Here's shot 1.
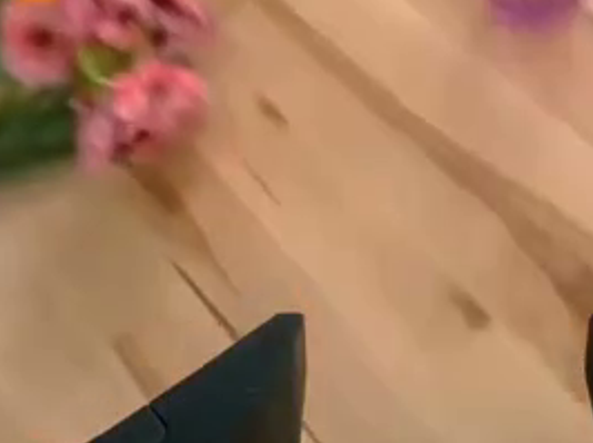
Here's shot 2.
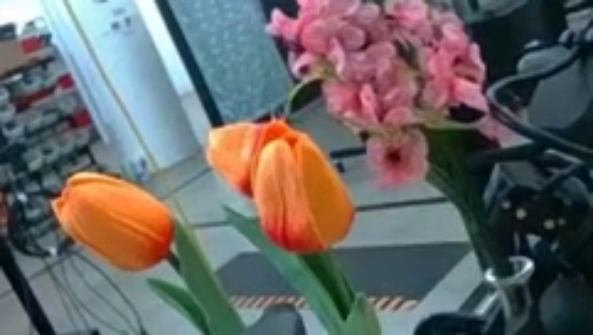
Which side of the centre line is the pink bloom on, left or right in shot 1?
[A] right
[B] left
B
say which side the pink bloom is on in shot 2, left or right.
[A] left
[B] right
B
